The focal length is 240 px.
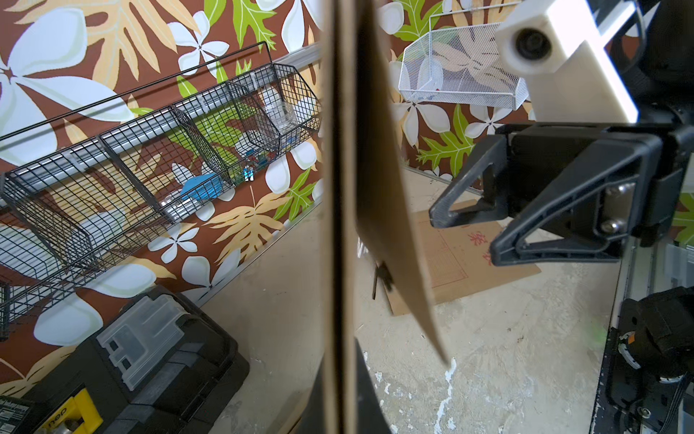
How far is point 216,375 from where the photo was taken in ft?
1.276

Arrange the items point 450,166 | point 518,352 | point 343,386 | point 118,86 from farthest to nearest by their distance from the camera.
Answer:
point 450,166 > point 518,352 > point 118,86 > point 343,386

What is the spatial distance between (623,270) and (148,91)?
3.199 ft

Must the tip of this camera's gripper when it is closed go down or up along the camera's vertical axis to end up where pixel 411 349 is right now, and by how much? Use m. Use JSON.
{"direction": "down", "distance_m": 0.194}

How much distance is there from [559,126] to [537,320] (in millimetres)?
450

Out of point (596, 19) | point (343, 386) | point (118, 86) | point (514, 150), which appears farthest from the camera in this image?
point (118, 86)

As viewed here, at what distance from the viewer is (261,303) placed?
58.6 cm

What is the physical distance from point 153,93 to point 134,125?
6.7 centimetres

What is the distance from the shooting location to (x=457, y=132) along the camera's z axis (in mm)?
732

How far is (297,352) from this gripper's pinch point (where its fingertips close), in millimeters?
465

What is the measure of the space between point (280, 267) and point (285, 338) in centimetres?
18.2

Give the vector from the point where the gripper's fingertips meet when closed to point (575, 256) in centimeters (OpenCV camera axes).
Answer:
(13.3, -2.7, 4.4)

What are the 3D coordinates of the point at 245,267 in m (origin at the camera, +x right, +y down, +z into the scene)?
(-0.282, 0.145, 0.690)

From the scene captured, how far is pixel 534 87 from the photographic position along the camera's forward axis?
0.587 feet

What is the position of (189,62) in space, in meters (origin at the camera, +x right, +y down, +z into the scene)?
(-0.284, -0.259, 0.444)

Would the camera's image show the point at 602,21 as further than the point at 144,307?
No

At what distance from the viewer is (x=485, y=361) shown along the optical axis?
0.437 meters

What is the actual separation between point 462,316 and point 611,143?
446 mm

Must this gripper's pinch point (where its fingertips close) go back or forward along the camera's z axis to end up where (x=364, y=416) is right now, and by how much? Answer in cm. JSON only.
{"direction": "back", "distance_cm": 3.5}

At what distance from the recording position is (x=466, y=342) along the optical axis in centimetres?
46.3

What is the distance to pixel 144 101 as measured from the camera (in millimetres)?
419

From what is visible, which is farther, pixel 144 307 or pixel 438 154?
pixel 438 154

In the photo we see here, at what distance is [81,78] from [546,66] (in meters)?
0.559

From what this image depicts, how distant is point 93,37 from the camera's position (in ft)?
1.151

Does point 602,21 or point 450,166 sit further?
point 450,166

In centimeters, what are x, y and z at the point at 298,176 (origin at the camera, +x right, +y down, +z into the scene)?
(-14.4, -10.6, 74.8)

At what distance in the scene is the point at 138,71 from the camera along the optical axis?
399mm
